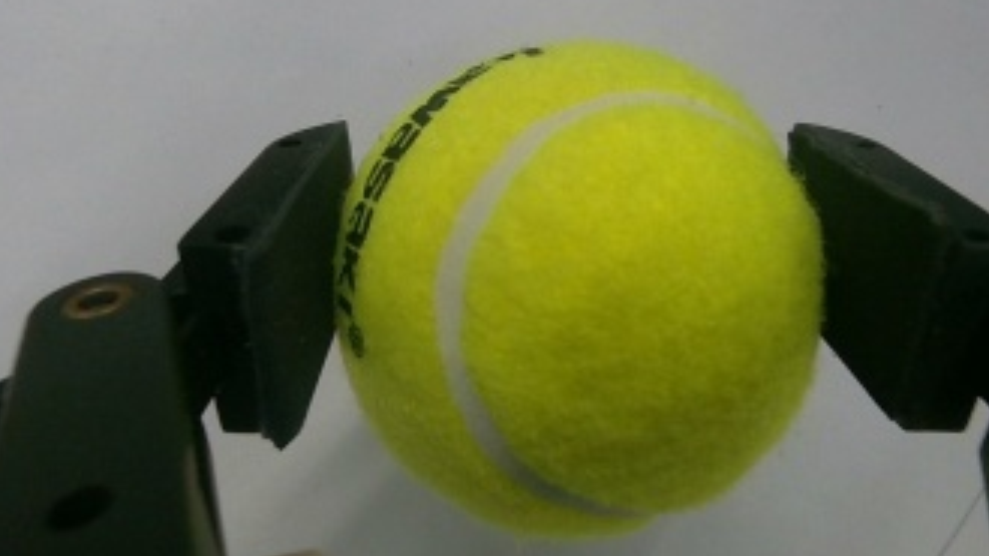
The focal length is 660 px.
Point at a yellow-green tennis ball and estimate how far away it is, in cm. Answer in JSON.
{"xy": [581, 250], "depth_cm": 5.8}
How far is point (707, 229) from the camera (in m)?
0.061
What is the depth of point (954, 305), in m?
0.075
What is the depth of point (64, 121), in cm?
17.5
